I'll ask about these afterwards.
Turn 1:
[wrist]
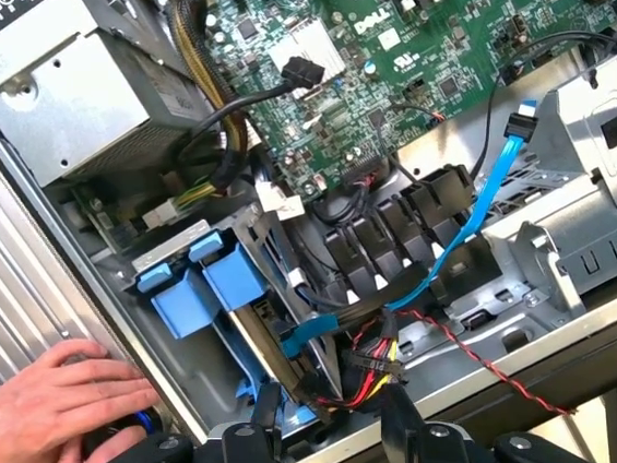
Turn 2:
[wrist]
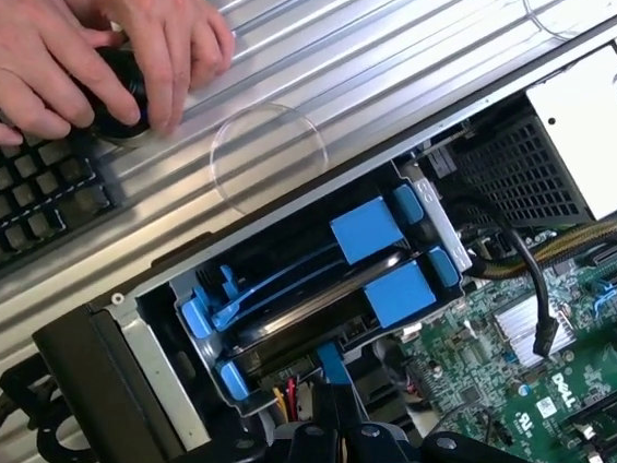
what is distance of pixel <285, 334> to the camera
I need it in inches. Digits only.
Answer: 7.6
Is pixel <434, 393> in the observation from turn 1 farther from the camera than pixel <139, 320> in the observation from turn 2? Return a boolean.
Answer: True
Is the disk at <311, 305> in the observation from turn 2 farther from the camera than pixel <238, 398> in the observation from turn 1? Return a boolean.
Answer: False
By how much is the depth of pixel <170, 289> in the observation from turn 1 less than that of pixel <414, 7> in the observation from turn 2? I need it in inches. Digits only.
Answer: 5.6
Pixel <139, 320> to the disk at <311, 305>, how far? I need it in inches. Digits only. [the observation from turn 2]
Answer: 2.9
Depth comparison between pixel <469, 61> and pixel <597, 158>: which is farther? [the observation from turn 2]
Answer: pixel <469, 61>
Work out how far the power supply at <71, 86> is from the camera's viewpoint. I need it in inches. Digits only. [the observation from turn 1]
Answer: 7.4
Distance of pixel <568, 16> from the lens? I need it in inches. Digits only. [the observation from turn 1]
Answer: 12.7
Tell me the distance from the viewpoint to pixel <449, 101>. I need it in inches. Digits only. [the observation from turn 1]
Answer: 13.2
